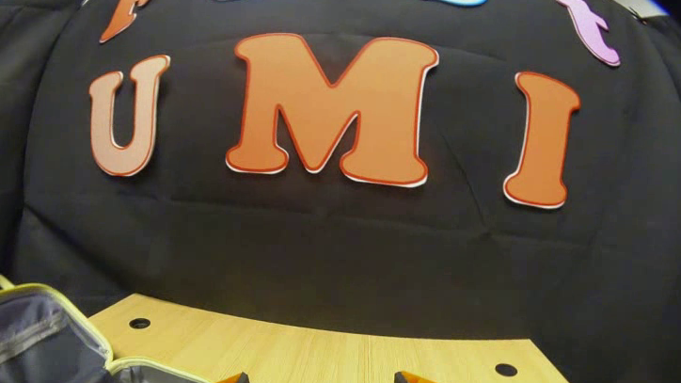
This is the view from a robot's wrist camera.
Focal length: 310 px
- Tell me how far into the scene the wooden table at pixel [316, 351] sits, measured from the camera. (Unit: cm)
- About 51.5 centimetres.
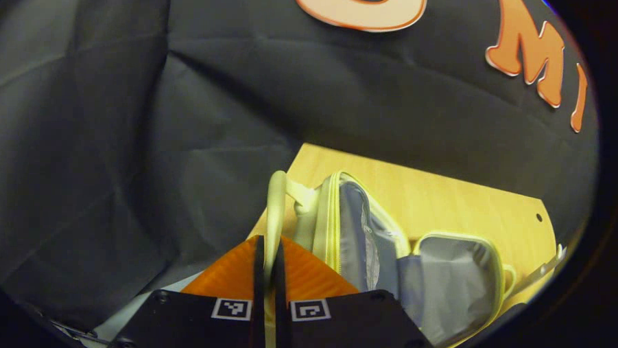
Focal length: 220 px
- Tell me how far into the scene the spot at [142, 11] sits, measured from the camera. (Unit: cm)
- About 22.7 centimetres.
